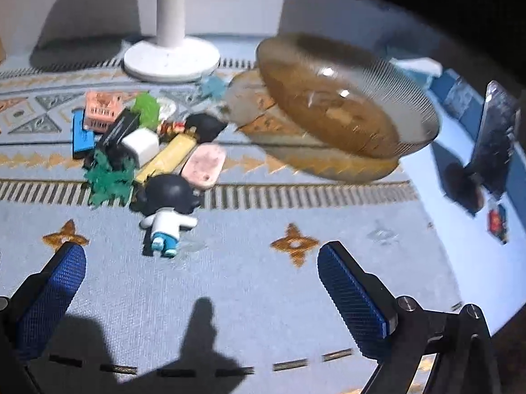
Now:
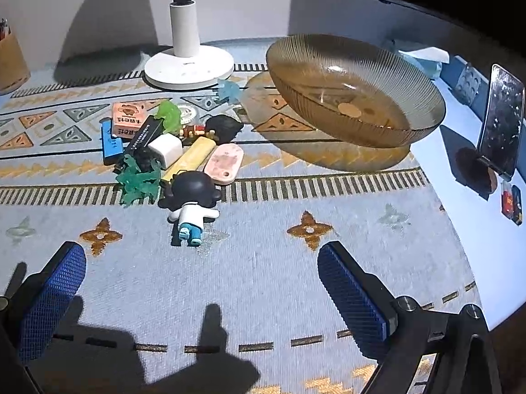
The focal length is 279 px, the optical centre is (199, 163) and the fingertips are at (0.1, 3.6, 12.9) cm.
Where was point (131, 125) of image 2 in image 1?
[104, 117]
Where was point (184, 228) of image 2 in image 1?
[158, 238]
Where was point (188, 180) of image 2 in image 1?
[165, 183]
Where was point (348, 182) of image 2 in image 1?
[336, 193]
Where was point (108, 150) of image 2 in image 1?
[78, 143]
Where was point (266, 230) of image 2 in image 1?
[248, 242]
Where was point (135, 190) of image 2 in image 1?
[105, 190]
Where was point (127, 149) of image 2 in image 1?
[99, 143]
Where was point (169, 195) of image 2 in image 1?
[142, 198]
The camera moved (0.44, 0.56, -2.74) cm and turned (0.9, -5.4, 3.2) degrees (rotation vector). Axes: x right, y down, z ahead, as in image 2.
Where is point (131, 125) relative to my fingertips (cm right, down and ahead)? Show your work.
Same point in image 1: (104, 117)
Lens distortion: small
With the camera's turn undone = (104, 117) rotated by (-0.9, 5.4, -3.2) degrees = (130, 127)
Shift in y = 127 - 125 = 2 px, too small to triangulate
Depth by eye ≈ 33.2 cm
Right of the camera ≈ -8.3 cm
Down from the camera ≈ -4.7 cm
From the fingertips = (right, down, depth) - fingertips = (-8.3, -4.7, 33.2) - (0.1, 3.6, 12.9) = (-8.4, -8.3, 20.3) cm
Between the fingers? no
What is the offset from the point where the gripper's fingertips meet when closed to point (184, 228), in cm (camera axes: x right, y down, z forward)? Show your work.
Same point in image 1: (158, 238)
Lens distortion: too large to triangulate
Depth by eye ≈ 22.6 cm
Right of the camera = (x - centre x) × depth / focal length = (184 - 199) × 22.6 / 279 = -1.2 cm
Down from the camera = (y - centre y) × depth / focal length = (228 - 163) × 22.6 / 279 = 5.3 cm
From the fingertips = (right, down, depth) - fingertips = (-1.2, 5.3, 22.6) - (0.1, 3.6, 12.9) = (-1.3, 1.7, 9.7) cm
Between the fingers? no
